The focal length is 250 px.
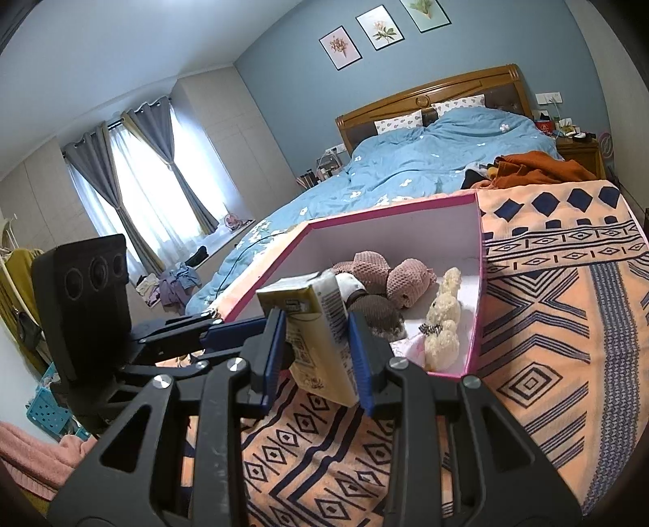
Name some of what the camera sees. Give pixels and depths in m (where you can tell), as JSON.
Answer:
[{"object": "cream bunny", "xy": [444, 320], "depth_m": 0.210}, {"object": "box", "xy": [477, 292]}]

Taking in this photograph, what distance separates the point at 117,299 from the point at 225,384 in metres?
0.13

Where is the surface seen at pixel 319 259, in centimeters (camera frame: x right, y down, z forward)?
(0.9, 0.9, 45.8)

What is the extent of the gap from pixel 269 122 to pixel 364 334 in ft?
10.33

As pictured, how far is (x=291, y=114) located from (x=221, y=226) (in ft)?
4.87

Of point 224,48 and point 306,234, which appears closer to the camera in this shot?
point 306,234

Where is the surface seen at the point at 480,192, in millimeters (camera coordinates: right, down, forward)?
(354, -132, 434)

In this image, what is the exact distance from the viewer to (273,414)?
0.27 m

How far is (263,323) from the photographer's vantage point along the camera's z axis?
154 millimetres

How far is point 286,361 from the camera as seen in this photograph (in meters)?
0.12

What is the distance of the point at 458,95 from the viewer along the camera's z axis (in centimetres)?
136.3

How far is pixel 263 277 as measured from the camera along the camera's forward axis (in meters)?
0.36

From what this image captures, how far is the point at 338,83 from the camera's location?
1958 millimetres

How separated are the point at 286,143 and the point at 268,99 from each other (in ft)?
1.99

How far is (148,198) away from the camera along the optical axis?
2086 mm

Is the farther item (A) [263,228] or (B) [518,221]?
(A) [263,228]

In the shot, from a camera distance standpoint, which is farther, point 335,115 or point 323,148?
point 323,148

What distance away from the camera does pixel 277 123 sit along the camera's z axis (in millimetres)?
2663
